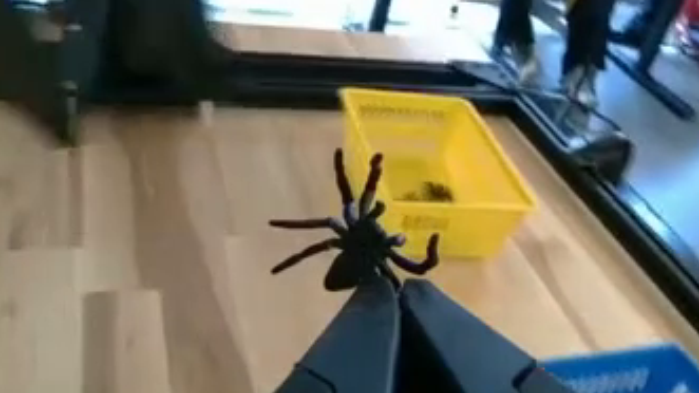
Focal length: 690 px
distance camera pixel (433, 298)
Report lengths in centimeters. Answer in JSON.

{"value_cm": 9.8}

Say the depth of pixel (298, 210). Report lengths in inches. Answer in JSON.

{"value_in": 20.0}

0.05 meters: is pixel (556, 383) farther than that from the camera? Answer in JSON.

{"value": true}

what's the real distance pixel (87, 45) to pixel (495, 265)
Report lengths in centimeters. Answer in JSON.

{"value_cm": 38.5}

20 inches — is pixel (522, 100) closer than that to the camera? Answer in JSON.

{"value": false}

